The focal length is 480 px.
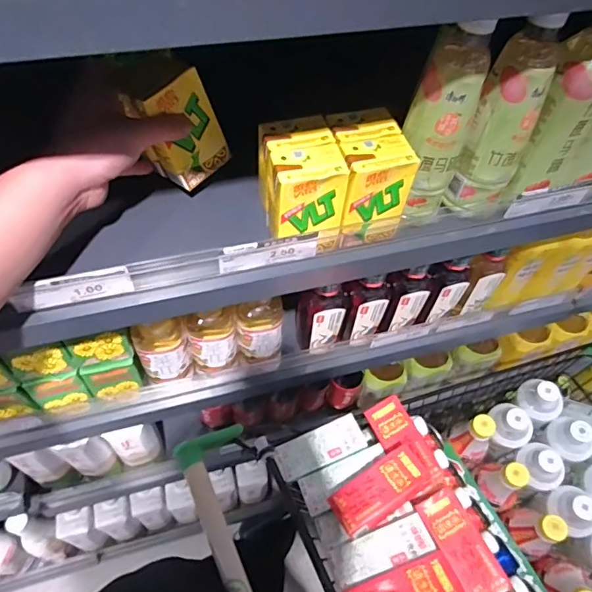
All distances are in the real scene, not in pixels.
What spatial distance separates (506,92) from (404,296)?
303mm

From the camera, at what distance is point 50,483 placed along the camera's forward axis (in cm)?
89.7

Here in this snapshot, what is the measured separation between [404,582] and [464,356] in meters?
0.541

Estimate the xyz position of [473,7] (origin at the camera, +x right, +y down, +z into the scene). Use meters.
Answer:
(0.121, -0.197, 0.330)

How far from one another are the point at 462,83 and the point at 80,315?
40.3cm

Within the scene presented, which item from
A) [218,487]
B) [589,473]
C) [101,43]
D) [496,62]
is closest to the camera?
[101,43]

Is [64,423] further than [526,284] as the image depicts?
No

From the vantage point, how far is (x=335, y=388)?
0.933 m

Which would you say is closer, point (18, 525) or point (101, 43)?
point (101, 43)

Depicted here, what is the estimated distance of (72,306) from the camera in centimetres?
45.1

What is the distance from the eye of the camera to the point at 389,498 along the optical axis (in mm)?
617

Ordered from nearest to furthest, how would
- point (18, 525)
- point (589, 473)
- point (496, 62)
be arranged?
point (496, 62) < point (589, 473) < point (18, 525)

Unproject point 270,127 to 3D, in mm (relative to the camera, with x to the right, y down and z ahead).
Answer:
(-24, -157, 449)

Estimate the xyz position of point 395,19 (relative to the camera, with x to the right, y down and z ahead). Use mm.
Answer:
(67, -186, 324)

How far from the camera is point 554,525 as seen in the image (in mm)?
761

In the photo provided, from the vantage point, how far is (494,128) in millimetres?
458

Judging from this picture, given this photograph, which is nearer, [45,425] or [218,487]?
[45,425]

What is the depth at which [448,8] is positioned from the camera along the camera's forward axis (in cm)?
32.8

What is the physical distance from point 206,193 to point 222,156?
60 mm

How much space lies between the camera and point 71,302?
0.448 m

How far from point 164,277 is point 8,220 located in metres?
0.140

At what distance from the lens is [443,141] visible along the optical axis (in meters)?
0.444

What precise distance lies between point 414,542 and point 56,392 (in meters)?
0.480
